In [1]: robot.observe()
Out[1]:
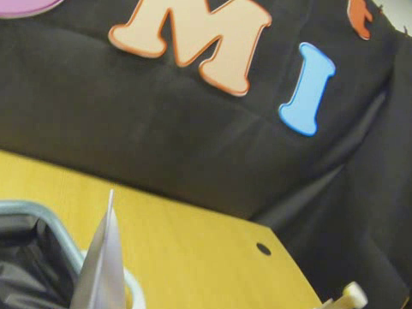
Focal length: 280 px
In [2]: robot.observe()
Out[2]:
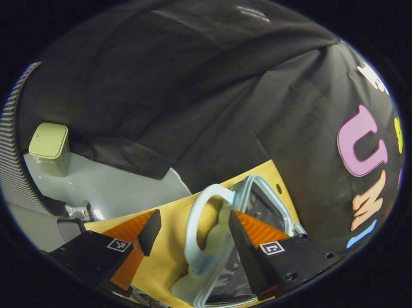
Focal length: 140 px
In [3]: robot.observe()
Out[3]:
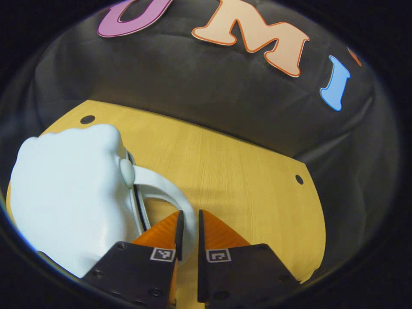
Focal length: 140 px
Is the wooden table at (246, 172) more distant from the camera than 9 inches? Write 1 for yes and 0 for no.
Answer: 1
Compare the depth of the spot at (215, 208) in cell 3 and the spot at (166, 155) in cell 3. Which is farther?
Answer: the spot at (166, 155) in cell 3
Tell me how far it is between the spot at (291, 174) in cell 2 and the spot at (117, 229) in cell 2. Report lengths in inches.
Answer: about 28.6 inches
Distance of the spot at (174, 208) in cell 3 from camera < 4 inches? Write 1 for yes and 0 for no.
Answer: 0
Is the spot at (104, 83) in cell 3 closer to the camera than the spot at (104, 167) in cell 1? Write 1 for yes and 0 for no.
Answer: 1
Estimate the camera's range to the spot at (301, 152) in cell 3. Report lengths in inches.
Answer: about 20.8 inches
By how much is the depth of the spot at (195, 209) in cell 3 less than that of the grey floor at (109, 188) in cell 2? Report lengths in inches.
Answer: 14.1 inches
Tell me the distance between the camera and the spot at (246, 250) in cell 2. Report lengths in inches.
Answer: about 2.8 inches
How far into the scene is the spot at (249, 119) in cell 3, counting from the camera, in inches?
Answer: about 17.2 inches
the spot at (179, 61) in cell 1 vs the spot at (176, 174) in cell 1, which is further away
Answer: the spot at (176, 174) in cell 1
